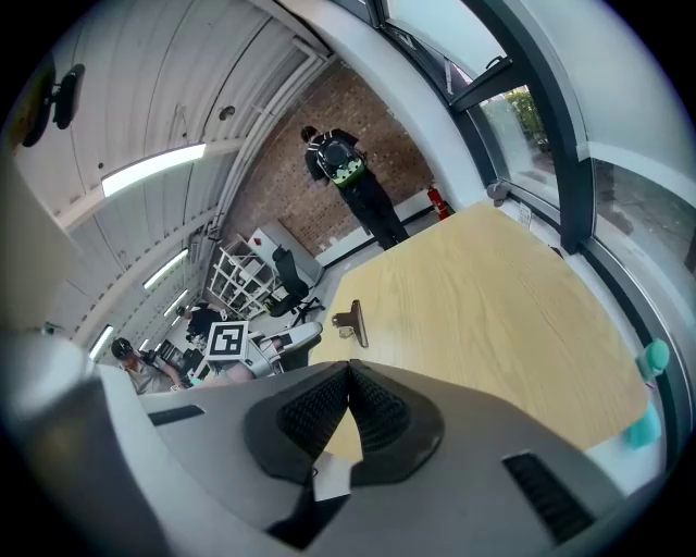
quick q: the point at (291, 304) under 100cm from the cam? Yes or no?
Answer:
no
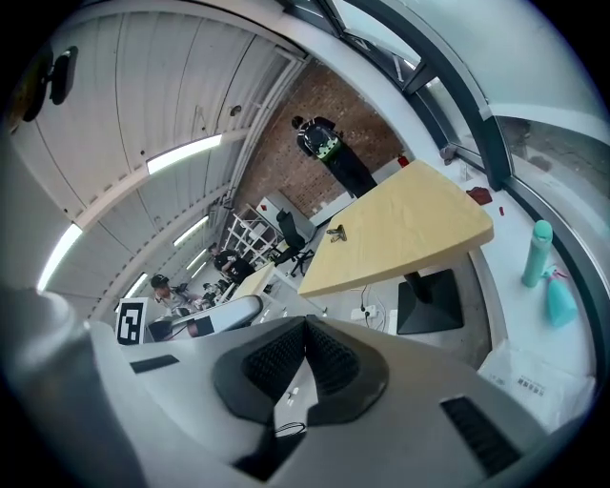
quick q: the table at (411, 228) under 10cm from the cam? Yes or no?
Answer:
no
